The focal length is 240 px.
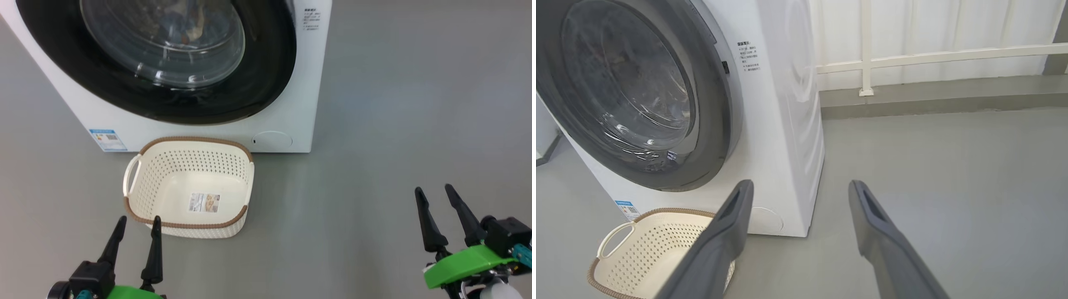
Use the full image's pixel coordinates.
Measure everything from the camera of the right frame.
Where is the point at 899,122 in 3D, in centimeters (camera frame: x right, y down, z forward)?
(42.5, -12.1, 106.9)

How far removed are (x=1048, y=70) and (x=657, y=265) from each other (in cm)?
166.4

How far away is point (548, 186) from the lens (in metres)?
1.082

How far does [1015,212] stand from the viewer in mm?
585

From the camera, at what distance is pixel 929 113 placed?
1089 millimetres

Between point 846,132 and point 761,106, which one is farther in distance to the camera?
point 846,132

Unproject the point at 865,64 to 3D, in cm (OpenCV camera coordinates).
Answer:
(28.4, -37.7, 108.8)

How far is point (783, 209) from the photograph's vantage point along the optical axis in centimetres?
54.4

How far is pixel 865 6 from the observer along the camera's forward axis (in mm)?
957

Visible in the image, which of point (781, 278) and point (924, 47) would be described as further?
point (924, 47)

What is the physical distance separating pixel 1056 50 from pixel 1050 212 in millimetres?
814

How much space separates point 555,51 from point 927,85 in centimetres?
131.5

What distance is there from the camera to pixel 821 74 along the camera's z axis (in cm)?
118.7

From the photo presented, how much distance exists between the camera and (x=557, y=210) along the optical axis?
35.53 inches

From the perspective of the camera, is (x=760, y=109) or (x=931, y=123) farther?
(x=931, y=123)

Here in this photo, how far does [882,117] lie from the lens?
1.131m

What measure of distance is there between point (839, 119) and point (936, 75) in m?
0.503

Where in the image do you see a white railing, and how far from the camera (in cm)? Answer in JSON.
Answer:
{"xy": [960, 52], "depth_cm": 100.7}
